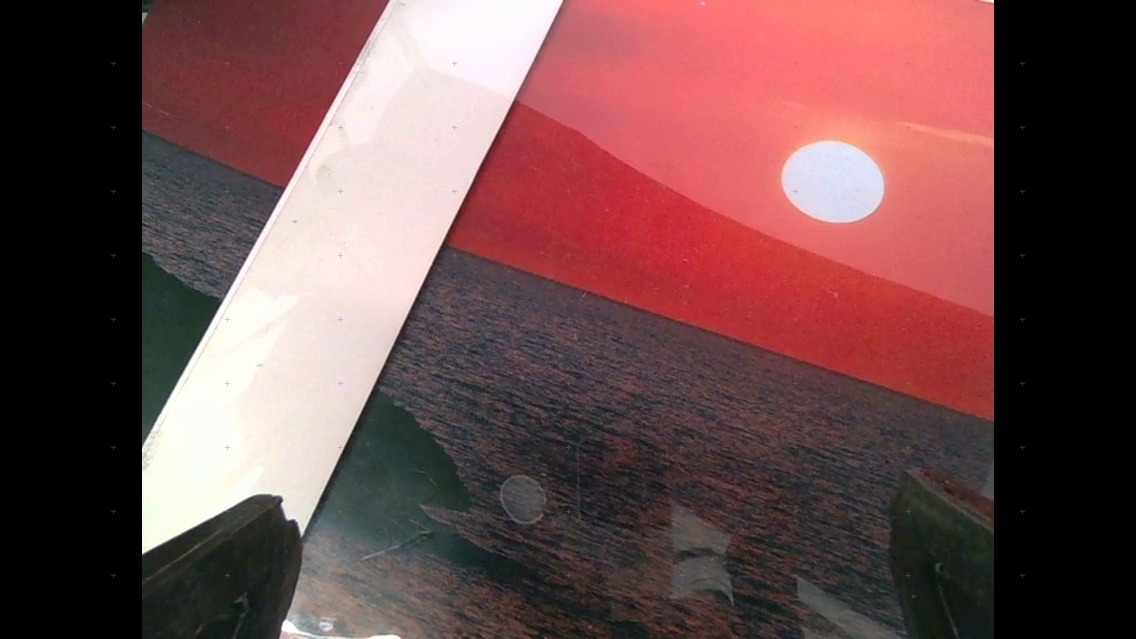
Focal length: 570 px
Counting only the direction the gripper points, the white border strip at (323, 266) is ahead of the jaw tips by 3.1 inches.
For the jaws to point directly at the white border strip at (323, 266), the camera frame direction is up.
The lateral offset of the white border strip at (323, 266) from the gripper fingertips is 2.8 inches to the left.
